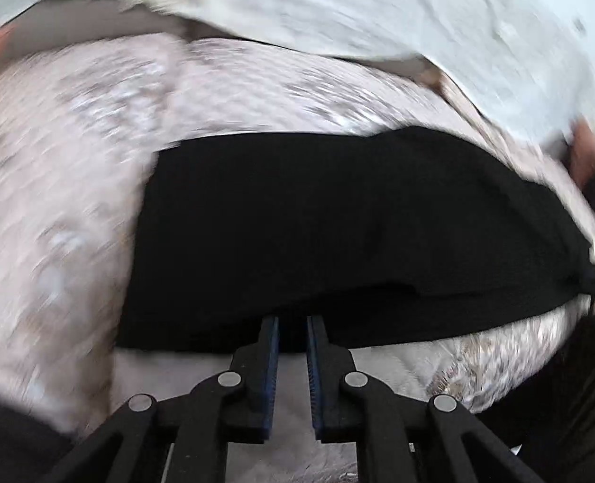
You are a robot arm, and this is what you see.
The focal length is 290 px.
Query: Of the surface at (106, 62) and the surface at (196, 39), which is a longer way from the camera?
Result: The surface at (196, 39)
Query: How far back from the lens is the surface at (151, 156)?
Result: 21.5 cm
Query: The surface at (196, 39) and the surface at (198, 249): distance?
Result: 52.5 cm
